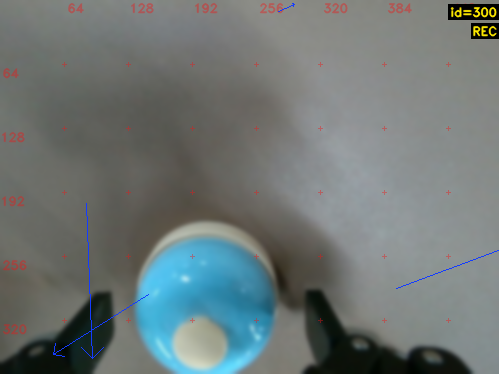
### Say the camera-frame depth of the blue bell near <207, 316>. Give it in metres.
Approximately 0.117 metres.

